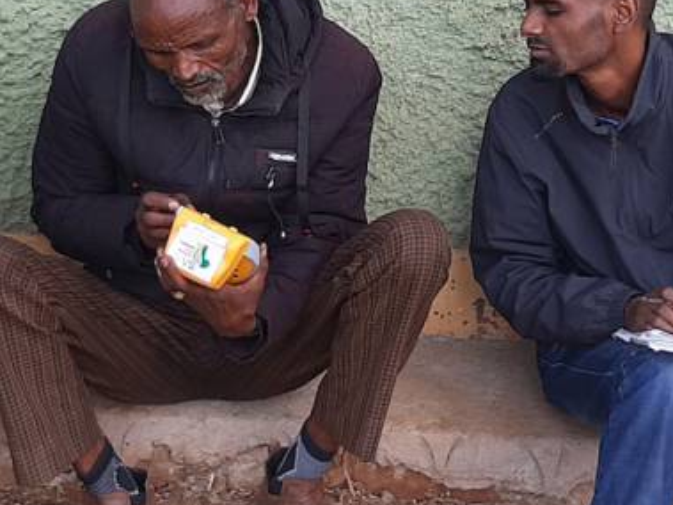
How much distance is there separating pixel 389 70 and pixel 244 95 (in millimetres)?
585

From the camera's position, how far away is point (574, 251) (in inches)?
119

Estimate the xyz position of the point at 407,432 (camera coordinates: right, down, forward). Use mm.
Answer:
(156, 400, 3195)

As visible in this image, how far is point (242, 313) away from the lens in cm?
275

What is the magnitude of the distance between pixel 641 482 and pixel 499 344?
0.96 m

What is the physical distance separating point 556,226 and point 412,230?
38cm

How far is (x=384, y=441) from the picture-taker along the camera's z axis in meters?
3.20

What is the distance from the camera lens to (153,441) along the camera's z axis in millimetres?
3182

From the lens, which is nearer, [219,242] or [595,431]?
[219,242]

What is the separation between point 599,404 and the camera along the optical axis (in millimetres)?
2960

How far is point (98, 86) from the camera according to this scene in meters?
2.90

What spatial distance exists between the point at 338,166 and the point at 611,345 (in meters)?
0.66

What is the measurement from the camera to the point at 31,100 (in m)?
3.30

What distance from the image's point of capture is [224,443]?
319 cm

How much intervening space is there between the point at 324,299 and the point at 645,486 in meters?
0.72

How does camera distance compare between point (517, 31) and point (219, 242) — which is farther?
point (517, 31)

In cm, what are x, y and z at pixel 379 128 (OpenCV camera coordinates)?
(10, -29, 341)

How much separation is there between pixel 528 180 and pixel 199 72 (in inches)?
29.5

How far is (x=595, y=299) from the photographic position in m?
2.86

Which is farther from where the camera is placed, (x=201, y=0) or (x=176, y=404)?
(x=176, y=404)

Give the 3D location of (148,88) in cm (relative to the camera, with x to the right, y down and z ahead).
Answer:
(-38, -33, 286)
